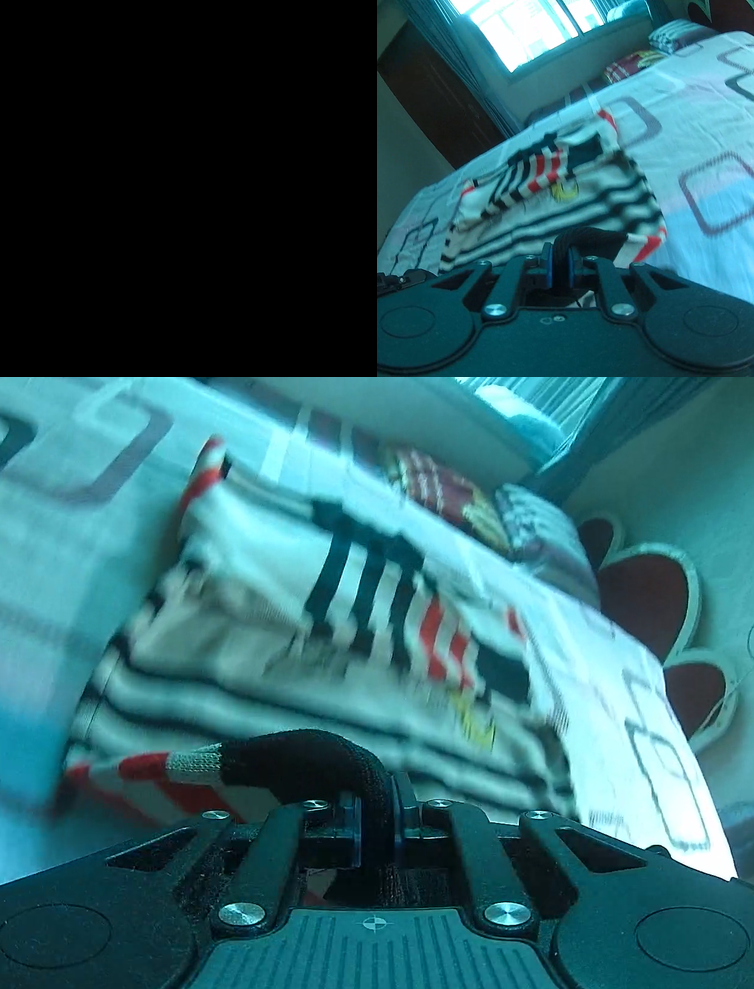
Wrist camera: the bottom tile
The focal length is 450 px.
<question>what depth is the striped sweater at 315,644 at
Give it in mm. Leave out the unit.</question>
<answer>322</answer>
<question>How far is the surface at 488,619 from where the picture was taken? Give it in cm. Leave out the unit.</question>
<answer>54.2</answer>
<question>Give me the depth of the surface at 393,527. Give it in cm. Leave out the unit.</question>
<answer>57.3</answer>
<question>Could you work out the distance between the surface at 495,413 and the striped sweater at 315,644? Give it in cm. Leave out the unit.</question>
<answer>210.1</answer>
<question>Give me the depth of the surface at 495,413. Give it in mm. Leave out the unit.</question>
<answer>1868</answer>
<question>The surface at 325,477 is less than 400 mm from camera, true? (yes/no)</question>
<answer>no</answer>
